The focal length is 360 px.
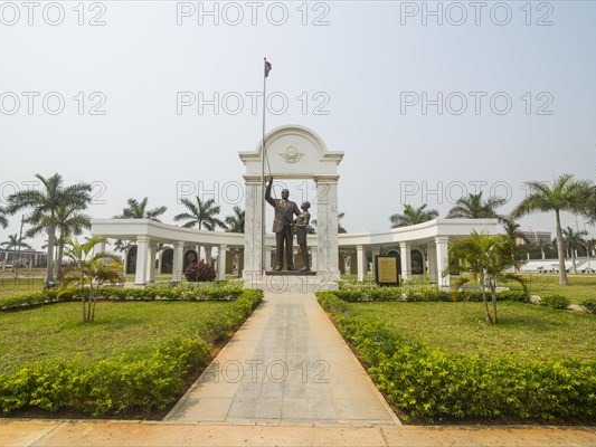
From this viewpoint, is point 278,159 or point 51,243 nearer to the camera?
point 278,159

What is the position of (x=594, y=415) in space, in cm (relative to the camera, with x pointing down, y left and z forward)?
(241, -371, 463)

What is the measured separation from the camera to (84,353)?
24.4ft

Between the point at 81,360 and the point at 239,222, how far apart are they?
114 feet

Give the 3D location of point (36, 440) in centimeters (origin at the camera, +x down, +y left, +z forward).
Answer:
(242, 291, 389)

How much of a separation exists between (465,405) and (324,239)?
21.5 metres

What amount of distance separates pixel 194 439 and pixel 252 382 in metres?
1.87

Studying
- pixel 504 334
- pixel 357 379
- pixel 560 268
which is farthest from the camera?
pixel 560 268

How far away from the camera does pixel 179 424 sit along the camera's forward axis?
4328 mm

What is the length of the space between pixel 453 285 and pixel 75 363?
34.3 feet

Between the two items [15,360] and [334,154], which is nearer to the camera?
[15,360]

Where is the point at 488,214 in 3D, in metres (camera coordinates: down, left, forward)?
(-0.90, -18.12, 34.91)

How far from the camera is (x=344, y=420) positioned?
452cm

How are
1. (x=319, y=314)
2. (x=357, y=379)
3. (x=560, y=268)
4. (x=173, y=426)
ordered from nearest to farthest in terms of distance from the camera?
(x=173, y=426), (x=357, y=379), (x=319, y=314), (x=560, y=268)

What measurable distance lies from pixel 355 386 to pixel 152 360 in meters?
3.12

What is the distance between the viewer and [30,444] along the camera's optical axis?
3.81 m

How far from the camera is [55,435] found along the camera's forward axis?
4.01 metres

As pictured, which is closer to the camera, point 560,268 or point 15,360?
point 15,360

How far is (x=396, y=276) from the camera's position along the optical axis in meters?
23.9

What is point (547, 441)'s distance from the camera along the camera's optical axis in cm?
414

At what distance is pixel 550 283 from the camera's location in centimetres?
3246

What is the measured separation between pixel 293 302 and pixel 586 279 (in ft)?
119

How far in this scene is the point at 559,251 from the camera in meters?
30.4
